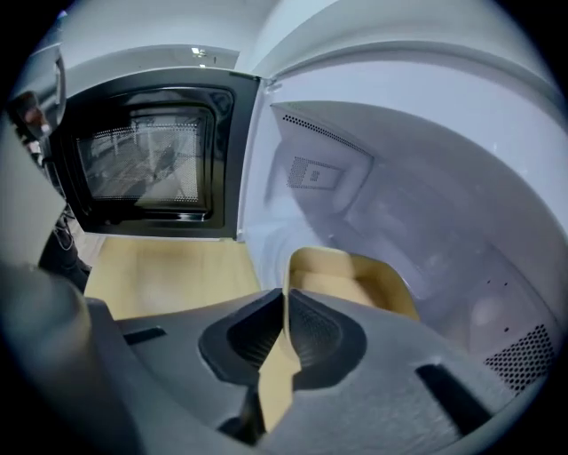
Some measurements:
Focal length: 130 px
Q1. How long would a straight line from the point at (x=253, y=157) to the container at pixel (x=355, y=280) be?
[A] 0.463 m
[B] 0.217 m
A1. [B]

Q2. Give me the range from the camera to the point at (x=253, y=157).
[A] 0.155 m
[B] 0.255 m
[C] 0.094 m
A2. [A]

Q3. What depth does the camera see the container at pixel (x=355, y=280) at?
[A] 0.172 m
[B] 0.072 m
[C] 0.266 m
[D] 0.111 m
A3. [A]

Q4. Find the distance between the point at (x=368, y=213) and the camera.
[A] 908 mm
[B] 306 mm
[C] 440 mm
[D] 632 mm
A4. [B]

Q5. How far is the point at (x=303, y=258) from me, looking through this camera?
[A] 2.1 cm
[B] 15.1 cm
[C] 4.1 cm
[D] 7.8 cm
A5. [B]

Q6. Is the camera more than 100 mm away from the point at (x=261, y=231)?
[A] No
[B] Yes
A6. [B]

